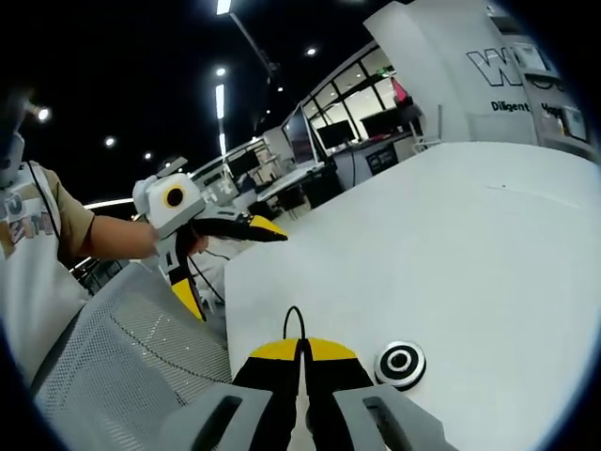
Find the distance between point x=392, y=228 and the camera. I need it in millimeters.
About 323 millimeters from the camera.

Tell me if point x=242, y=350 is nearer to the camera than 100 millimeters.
no

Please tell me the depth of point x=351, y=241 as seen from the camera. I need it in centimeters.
Depth: 34.6 centimeters.

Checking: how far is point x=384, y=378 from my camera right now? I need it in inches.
Point x=384, y=378 sits about 4.5 inches away.

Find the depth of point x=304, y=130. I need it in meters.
Looks like 0.608 meters.

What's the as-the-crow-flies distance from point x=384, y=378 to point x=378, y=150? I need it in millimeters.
~1975 millimeters

